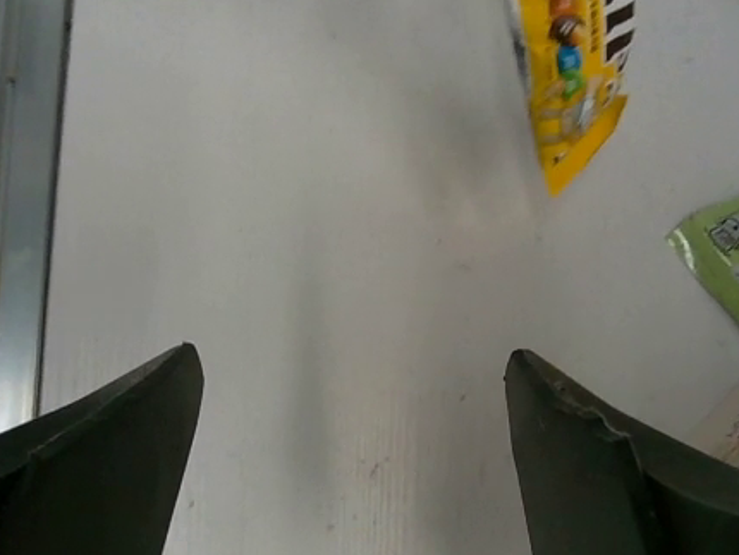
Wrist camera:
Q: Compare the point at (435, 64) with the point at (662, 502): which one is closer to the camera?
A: The point at (662, 502)
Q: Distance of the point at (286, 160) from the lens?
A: ~34.8 centimeters
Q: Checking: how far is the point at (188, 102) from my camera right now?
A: ~34.6 centimeters
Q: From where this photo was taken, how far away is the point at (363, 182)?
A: ~35.2 centimeters
